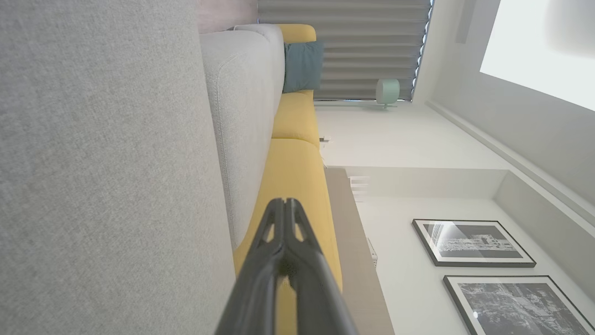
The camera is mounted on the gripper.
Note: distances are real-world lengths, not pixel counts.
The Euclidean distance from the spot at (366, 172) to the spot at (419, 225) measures 0.6 metres.
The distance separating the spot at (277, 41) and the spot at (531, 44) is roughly 2.0 metres.
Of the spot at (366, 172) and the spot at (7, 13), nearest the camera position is the spot at (7, 13).
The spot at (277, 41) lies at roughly 2.0 metres from the camera.
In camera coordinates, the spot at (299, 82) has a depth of 2.8 metres.
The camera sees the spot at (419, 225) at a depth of 2.0 metres.
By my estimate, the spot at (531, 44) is 2.2 metres from the camera.
